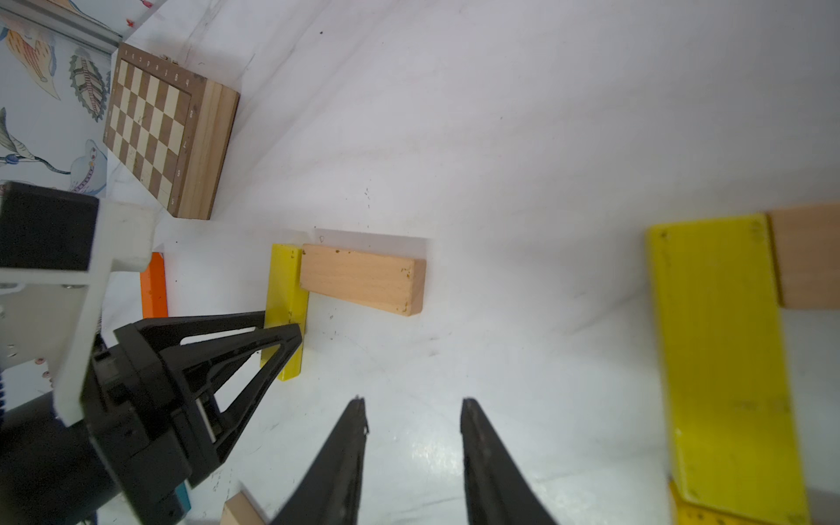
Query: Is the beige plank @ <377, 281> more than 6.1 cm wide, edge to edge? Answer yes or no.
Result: No
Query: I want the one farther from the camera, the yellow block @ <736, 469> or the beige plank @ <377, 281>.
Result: The beige plank
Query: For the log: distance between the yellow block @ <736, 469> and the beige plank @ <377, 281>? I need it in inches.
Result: Roughly 5.9 in
